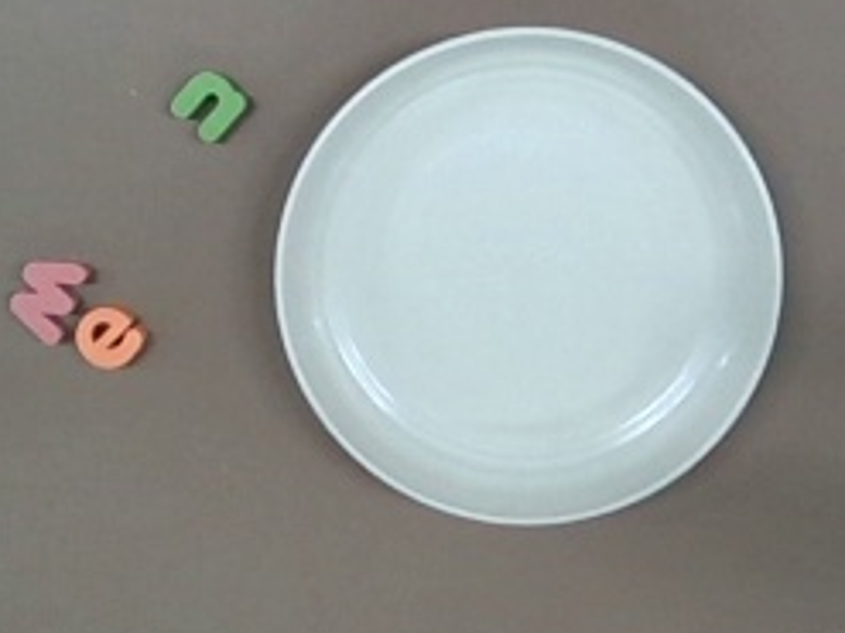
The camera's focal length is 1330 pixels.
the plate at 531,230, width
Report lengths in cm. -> 20
